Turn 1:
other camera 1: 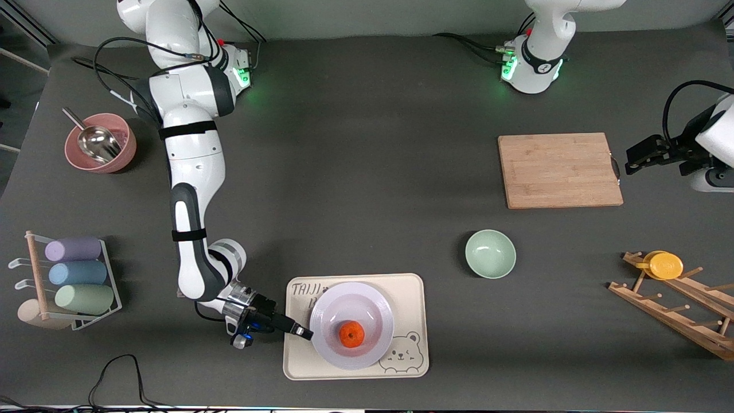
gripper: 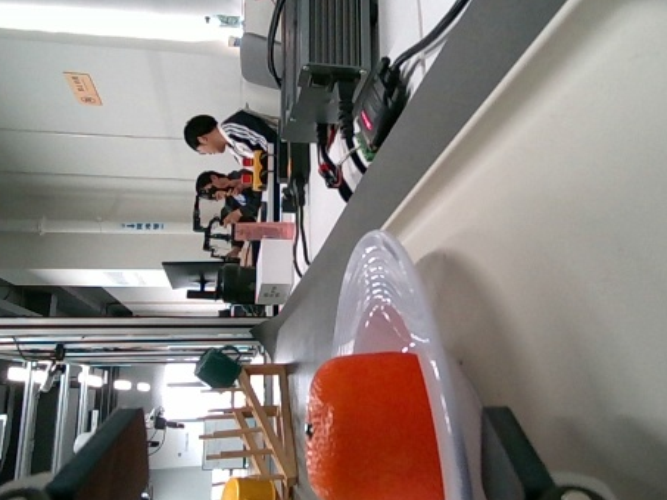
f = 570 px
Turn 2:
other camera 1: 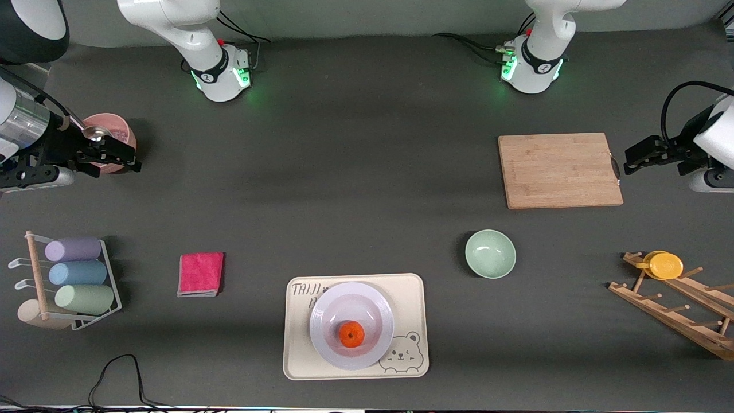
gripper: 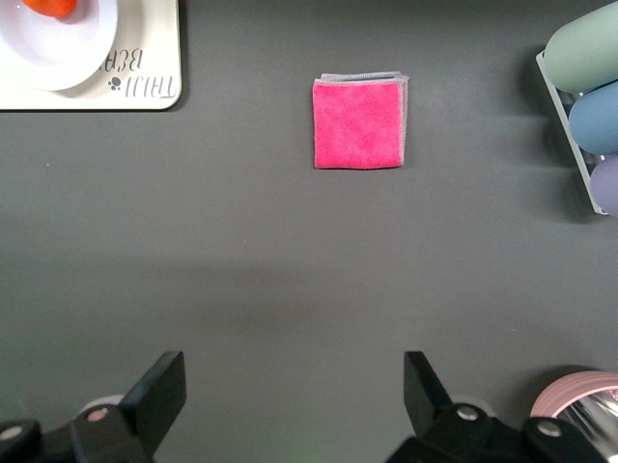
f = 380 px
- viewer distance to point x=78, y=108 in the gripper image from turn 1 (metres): 3.91
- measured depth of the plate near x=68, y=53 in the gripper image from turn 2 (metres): 0.55
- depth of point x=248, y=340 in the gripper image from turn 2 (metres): 0.59
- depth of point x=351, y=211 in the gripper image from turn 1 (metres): 0.50
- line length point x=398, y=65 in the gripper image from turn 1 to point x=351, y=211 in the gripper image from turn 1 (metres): 0.17
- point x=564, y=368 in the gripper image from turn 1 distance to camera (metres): 0.16
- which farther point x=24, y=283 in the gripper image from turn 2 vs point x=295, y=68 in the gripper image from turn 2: point x=24, y=283 in the gripper image from turn 2
